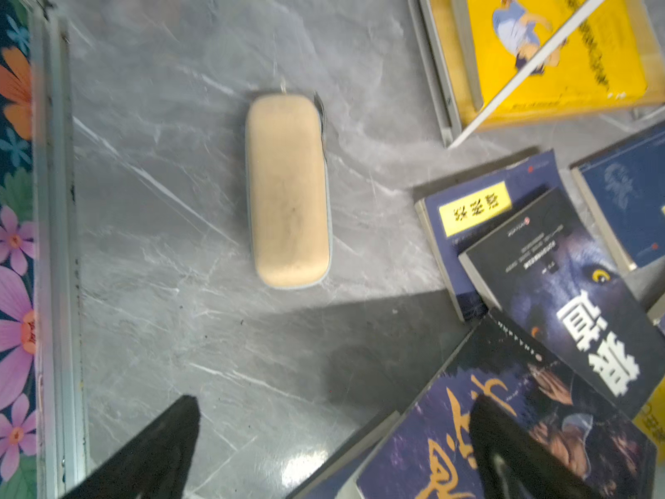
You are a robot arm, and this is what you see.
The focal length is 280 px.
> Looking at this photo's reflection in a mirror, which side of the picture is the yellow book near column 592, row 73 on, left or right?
left
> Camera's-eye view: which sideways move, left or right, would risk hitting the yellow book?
right
